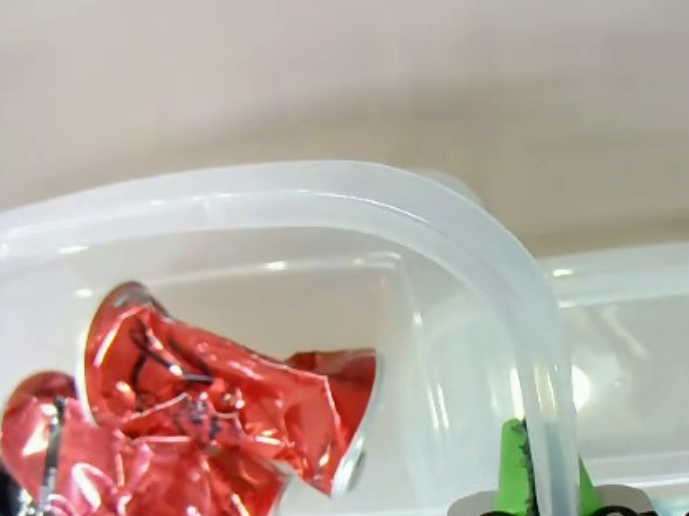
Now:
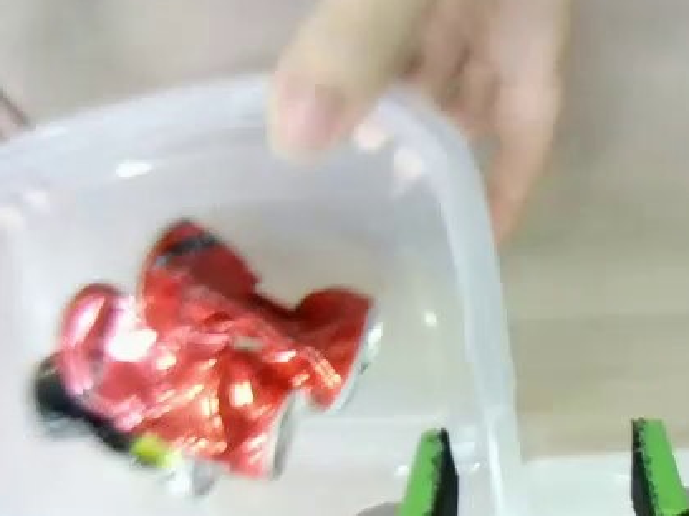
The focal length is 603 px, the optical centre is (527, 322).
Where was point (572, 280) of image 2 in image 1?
[517, 26]
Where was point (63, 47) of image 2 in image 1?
out of view
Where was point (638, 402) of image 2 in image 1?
[607, 181]
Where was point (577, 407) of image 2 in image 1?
[532, 192]
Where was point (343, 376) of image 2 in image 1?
moved
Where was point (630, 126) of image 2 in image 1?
out of view
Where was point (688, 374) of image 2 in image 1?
[664, 142]
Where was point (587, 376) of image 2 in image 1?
[542, 148]
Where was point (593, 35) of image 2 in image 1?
out of view
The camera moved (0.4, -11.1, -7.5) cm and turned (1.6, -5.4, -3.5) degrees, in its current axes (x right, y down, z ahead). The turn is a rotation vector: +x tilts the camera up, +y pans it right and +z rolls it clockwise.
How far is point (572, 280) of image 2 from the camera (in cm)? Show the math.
Match in image 1: (517, 26)
Lens distortion: too large to triangulate
Depth ≈ 34.6 cm
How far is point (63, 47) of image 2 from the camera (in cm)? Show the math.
Match in image 1: out of view, so can't triangulate
Depth ≈ 30.5 cm
